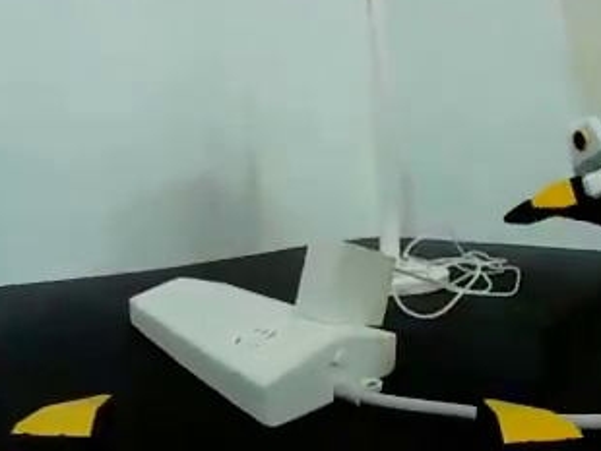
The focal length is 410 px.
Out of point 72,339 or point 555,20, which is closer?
point 72,339

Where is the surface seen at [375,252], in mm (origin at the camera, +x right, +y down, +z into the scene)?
(49, 18, 267)

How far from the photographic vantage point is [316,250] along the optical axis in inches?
10.26

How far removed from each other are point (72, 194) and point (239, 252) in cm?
32.5

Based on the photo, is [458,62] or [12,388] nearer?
[12,388]

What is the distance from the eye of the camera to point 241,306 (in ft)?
0.917

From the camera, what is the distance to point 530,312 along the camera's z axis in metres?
0.339

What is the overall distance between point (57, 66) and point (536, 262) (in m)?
0.799

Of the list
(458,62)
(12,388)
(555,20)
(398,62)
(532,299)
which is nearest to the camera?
(12,388)

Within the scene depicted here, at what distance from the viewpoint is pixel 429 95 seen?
0.890 metres

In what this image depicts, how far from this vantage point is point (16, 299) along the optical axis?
0.403 meters

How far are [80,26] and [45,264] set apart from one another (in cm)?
36.9

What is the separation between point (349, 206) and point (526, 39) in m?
0.558

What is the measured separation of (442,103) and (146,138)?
2.100 ft

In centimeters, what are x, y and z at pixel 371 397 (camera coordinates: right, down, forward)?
(3.6, 8.9, 19.7)

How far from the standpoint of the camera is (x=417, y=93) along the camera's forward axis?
2.990 ft

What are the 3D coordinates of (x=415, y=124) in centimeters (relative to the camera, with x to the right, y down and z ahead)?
(27.3, -23.8, 92.6)

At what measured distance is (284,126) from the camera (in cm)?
81.1

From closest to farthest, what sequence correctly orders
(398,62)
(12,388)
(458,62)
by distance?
(12,388) < (458,62) < (398,62)

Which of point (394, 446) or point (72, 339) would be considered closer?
point (394, 446)

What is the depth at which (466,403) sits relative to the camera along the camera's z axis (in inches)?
7.57

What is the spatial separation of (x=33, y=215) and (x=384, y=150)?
495mm

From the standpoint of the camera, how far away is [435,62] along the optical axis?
0.865 m
